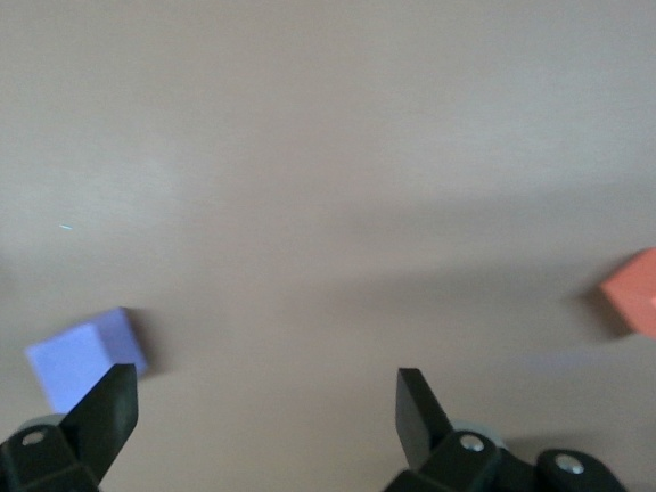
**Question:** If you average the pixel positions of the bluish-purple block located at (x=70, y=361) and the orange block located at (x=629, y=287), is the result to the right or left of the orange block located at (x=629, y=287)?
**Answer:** left

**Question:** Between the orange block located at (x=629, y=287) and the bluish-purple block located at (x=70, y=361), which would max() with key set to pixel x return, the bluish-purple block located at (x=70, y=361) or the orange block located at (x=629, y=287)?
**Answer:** the orange block

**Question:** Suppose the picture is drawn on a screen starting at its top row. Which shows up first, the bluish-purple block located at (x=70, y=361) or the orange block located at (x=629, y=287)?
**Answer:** the orange block

